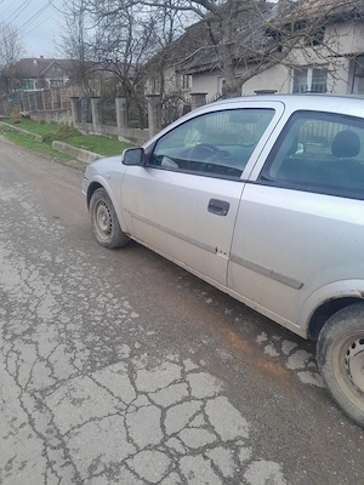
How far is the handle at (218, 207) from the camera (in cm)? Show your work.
Opposite edges: (208, 204), (228, 210)
Actual span: about 12.0 cm
Span in pixels = sqrt((228 - 208)^2 + (210 - 204)^2) = 21 px
Focal length: about 360 px
Distance from the camera = focal length * actual span / span in pixels = 360 * 12.0 / 21 = 205.7 cm
